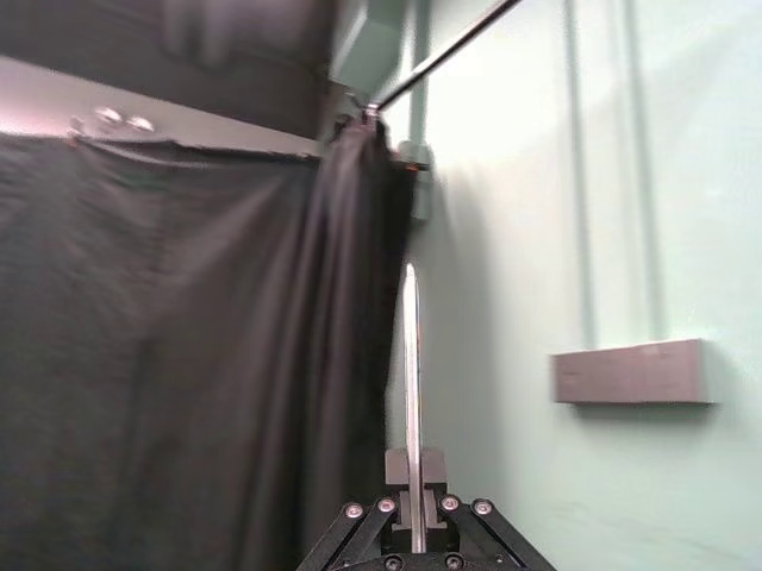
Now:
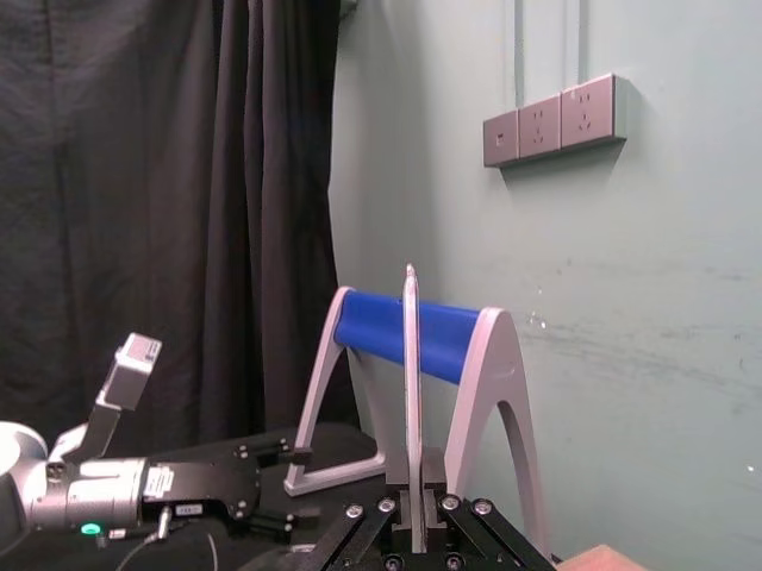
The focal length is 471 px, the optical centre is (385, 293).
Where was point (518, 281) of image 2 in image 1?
[599, 538]
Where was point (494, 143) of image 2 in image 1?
[565, 380]
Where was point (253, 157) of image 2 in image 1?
[318, 366]
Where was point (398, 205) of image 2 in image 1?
[460, 417]
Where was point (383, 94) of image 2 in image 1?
[448, 305]
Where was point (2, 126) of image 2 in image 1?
[103, 322]
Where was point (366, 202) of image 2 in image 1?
[426, 406]
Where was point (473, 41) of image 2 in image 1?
[538, 273]
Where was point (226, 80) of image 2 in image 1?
[303, 291]
